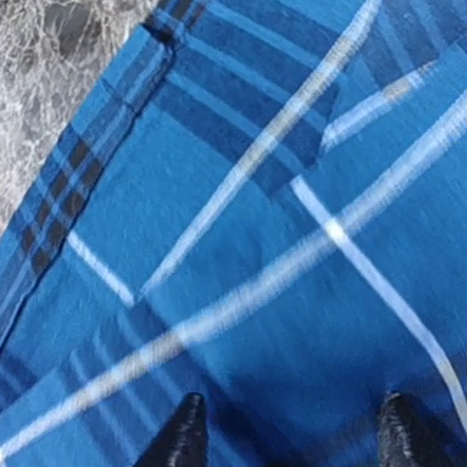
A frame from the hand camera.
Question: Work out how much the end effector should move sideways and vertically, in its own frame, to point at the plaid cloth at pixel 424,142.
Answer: 2.6 centimeters to the right / 5.0 centimeters up

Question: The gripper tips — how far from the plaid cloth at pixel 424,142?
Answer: 6.2 centimeters

